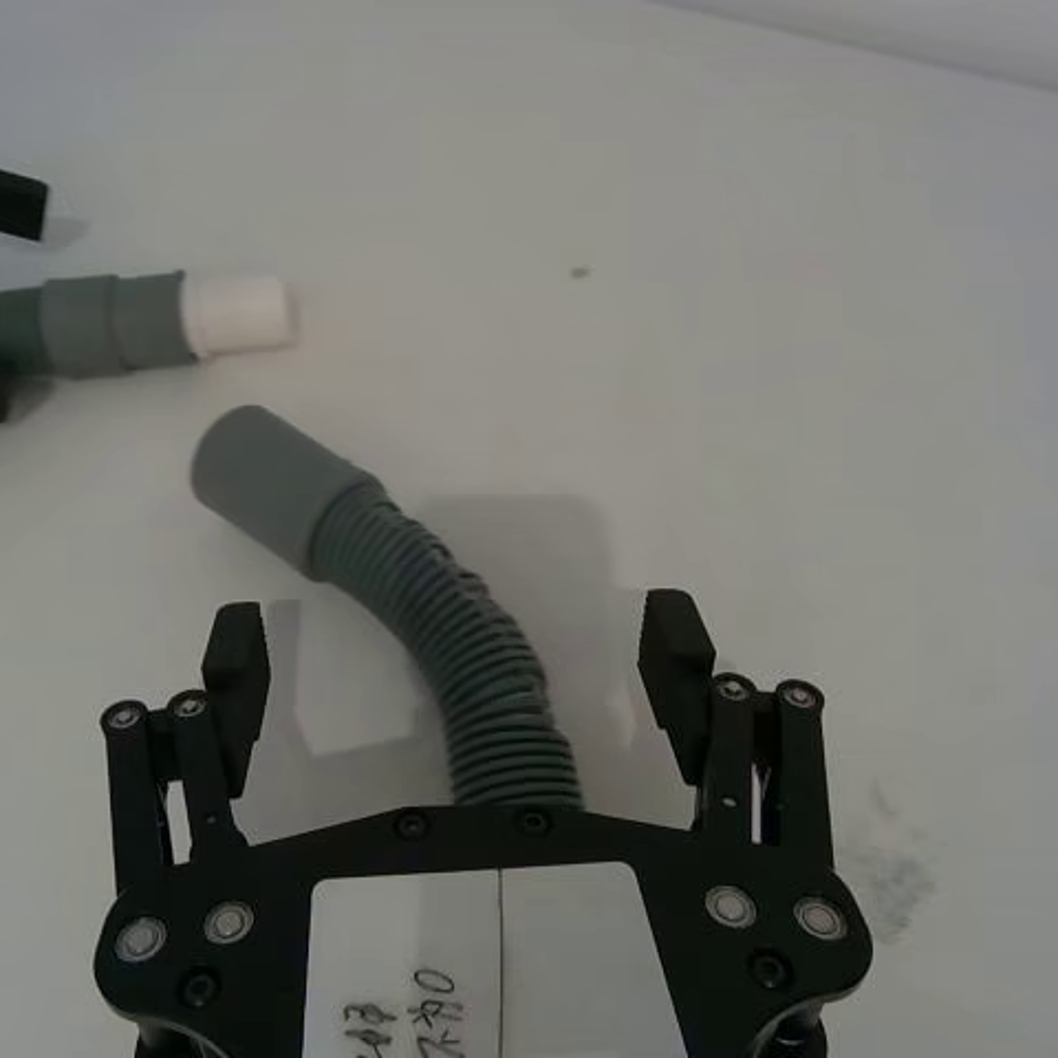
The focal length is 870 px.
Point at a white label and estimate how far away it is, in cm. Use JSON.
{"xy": [534, 959], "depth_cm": 9.8}
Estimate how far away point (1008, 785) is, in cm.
17.2
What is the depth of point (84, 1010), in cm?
16.9
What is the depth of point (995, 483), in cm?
20.6
